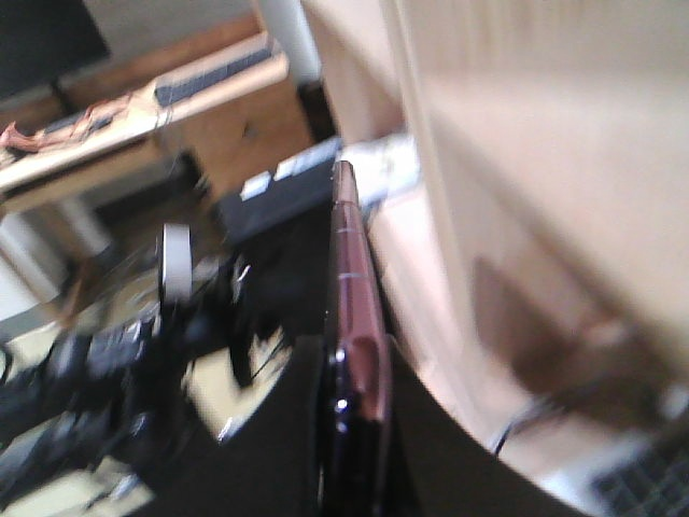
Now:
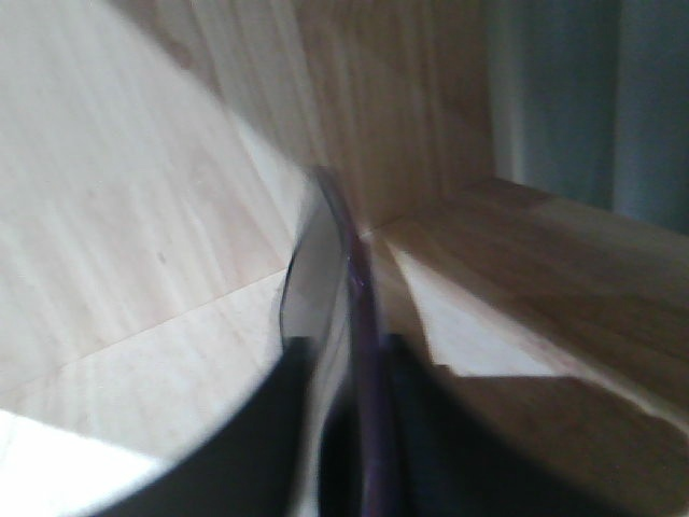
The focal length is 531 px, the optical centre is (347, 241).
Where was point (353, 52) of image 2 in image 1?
out of view
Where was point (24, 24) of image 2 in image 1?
out of view
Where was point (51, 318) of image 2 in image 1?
[472, 23]
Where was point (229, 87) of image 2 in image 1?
out of view
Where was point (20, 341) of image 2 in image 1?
[453, 39]
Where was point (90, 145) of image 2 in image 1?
out of view
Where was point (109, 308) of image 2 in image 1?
[503, 20]
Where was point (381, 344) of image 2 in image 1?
on the gripper
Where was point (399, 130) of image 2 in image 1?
out of view
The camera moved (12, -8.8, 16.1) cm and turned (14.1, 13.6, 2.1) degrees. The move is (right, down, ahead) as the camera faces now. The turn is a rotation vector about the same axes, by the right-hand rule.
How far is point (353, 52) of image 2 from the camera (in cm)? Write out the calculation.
Same point in image 1: out of view, so can't triangulate
Estimated depth ≈ 25.5 cm
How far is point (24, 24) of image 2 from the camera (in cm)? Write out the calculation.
Same point in image 1: out of view, so can't triangulate
Estimated depth ≈ 19.5 cm
